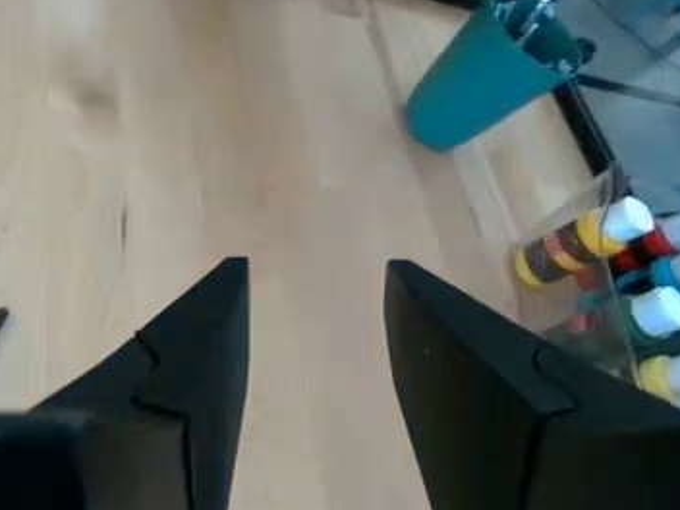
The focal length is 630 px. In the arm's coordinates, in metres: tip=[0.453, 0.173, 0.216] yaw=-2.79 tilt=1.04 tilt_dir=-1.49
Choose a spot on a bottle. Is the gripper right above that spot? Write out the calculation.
Bottle: at (592, 238)
Where the gripper would land: (79, 493)
Gap right in the picture ~ 0.314 m
Gap up in the picture ~ 0.173 m
Picture right, in the arm's axes = (cos(yaw), sin(yaw)) = (cos(-2.79), sin(-2.79)) = (-0.939, -0.344)
Picture up, in the arm's axes = (-sin(yaw), cos(yaw)) = (0.344, -0.939)
Move = gap right * picture right + gap up * picture up = 0.314 * (-0.939, -0.344) + 0.173 * (0.344, -0.939) = (-0.235, -0.270) m
Target = tip + move = (0.453, 0.173) + (-0.235, -0.270) = (0.218, -0.097) m
Distance to move = sqrt((-0.235)**2 + (-0.270)**2) = 0.358 m
Lined up (within 0.02 m)? 0.358 >= 0.02, so no
